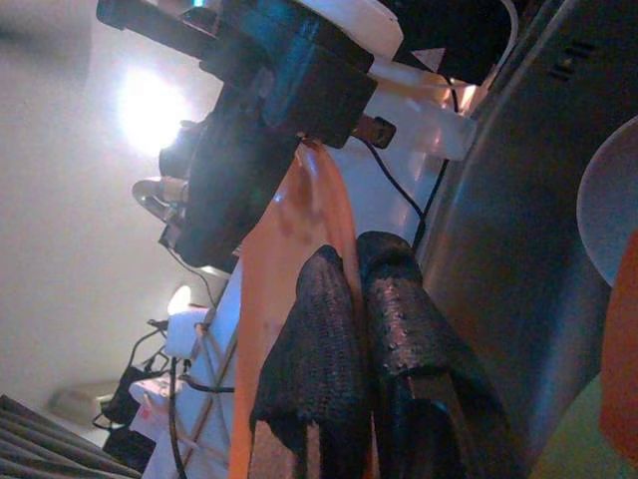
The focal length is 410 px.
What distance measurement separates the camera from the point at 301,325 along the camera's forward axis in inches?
2.71

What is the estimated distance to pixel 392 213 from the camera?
589 mm

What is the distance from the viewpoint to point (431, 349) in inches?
2.39

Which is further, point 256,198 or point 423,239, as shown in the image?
point 423,239

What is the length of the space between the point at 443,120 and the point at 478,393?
48.0 centimetres

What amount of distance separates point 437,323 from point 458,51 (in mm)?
516

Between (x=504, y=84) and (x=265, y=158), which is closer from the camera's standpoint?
(x=265, y=158)

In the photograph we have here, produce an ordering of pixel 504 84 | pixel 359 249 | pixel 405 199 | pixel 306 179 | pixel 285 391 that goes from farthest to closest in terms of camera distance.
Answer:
pixel 405 199 > pixel 504 84 > pixel 306 179 > pixel 359 249 > pixel 285 391

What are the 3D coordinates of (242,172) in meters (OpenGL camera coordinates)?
(-0.033, 0.028, -0.166)

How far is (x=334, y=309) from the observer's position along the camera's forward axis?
0.229ft

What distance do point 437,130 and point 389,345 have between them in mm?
478

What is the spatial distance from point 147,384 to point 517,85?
580 millimetres

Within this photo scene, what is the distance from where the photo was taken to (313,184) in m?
0.122

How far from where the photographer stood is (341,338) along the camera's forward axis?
0.212 feet

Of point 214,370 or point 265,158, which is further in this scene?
point 214,370

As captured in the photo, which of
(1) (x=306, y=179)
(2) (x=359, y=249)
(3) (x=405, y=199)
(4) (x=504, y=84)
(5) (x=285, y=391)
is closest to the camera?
(5) (x=285, y=391)

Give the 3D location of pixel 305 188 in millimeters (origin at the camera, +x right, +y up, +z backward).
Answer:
(-7, 20, -153)

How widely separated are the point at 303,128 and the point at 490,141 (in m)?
0.392

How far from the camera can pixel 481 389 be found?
0.197 ft

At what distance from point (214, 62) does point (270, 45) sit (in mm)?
28

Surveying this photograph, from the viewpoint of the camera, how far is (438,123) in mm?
493

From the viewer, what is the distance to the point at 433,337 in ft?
0.206

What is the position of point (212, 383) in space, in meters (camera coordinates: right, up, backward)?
(-0.142, -0.186, -0.517)
